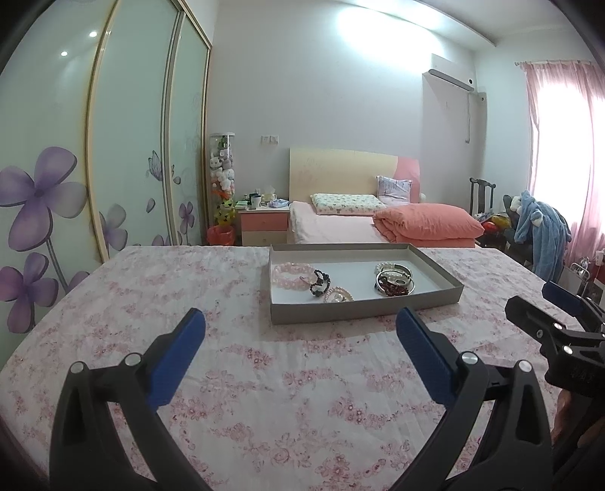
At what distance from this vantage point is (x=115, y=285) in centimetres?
33.7

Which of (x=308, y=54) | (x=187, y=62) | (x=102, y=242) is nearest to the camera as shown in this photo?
(x=102, y=242)

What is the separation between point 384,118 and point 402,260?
2288 mm

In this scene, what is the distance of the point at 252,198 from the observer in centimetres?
212.4

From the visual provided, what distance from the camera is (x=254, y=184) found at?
2.289m

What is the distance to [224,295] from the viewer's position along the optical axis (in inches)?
13.98

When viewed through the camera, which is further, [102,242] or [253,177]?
[253,177]

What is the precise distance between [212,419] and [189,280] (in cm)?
27.9

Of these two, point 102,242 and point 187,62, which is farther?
point 187,62

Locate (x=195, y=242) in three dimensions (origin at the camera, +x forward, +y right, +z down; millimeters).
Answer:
(1984, -989, -32)

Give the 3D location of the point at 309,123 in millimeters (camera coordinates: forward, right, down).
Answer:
(2124, 74, -1240)

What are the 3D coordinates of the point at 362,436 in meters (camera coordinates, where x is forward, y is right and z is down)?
(0.149, 0.054, 0.169)

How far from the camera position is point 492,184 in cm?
202.5

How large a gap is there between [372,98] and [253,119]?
128.8 centimetres

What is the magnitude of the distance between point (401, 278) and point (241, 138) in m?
2.193

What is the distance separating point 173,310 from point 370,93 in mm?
2634

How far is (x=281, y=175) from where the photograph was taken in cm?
229.0

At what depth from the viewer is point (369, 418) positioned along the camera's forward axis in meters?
0.167

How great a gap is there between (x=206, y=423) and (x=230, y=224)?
2.125m

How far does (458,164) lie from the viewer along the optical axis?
2420 mm

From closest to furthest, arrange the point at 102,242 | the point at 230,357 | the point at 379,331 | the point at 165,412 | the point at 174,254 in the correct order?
the point at 165,412 → the point at 230,357 → the point at 379,331 → the point at 174,254 → the point at 102,242

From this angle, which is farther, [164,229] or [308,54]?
[308,54]

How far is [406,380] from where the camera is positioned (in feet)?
0.676
